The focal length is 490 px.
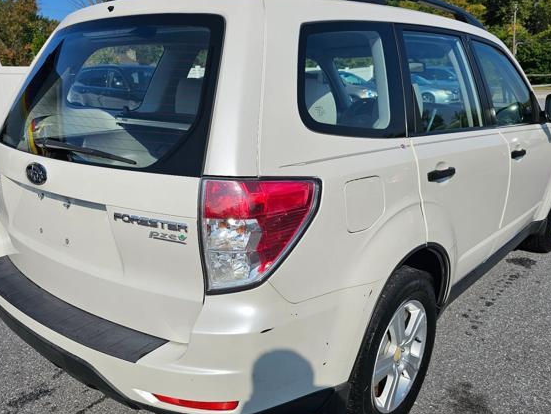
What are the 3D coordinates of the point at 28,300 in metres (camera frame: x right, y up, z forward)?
(-1.05, -0.40, 2.09)

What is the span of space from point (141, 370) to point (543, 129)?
128 inches

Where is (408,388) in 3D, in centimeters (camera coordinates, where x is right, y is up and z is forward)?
(62, -85, 230)

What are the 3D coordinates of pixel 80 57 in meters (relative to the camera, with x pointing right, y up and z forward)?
(-0.90, 0.69, 2.24)

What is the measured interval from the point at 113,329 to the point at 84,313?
20 centimetres

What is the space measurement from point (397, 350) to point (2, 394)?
6.51 ft

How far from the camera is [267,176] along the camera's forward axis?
5.09ft

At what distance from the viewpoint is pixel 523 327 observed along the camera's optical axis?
124 inches

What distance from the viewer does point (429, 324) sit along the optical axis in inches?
93.5

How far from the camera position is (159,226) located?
1600 mm

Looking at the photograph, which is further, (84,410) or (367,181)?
(84,410)

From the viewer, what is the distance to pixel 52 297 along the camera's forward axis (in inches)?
81.8

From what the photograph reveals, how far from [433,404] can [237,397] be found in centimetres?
128

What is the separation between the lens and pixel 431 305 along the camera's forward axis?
2.32 meters

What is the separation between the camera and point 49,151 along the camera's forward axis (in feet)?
6.44

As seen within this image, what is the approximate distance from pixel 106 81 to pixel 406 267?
1.60 meters

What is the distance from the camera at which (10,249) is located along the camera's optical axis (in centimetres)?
238

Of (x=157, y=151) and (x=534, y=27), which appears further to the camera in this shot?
(x=534, y=27)

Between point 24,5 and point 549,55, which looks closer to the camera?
point 24,5

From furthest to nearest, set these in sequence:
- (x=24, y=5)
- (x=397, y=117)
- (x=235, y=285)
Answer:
1. (x=24, y=5)
2. (x=397, y=117)
3. (x=235, y=285)

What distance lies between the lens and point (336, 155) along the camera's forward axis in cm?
174

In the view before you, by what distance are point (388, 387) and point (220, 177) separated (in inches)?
51.8

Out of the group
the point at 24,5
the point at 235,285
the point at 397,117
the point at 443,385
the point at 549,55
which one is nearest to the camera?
the point at 235,285
